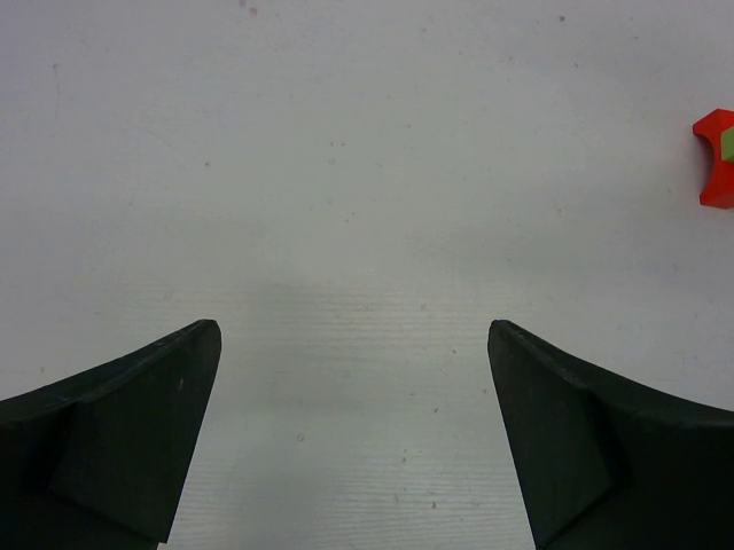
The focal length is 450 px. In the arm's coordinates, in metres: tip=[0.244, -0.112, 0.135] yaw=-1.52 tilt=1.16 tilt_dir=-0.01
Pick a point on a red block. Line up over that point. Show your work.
Red block: pixel (717, 194)
Where the gripper would land: (329, 386)
Gap right in the picture ≈ 0.304 m
Gap up in the picture ≈ 0.151 m
Picture right, in the arm's axes = (cos(yaw), sin(yaw)) = (cos(-1.52), sin(-1.52)) = (0.051, -0.999)
Picture up, in the arm's axes = (-sin(yaw), cos(yaw)) = (0.999, 0.051)
Move = gap right × picture right + gap up × picture up = 0.304 × (0.051, -0.999) + 0.151 × (0.999, 0.051) = (0.166, -0.296) m
New position = tip + move = (0.244, -0.112) + (0.166, -0.296) = (0.410, -0.408) m
Length of the move = √(0.166² + (-0.296)²) = 0.339 m
Lined up before the move (within 0.02 m)? 0.339 ≥ 0.02, so no
